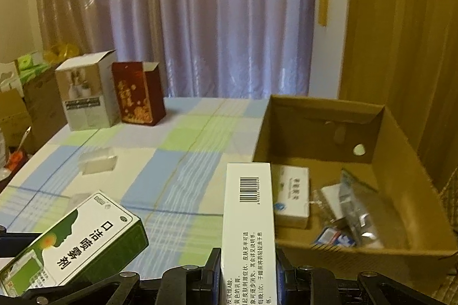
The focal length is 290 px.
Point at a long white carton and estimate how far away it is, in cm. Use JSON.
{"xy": [249, 288], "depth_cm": 11.1}
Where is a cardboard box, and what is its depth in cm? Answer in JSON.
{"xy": [86, 85], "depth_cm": 58.6}
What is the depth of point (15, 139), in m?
1.025
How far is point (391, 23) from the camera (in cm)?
58.1
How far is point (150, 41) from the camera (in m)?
1.420
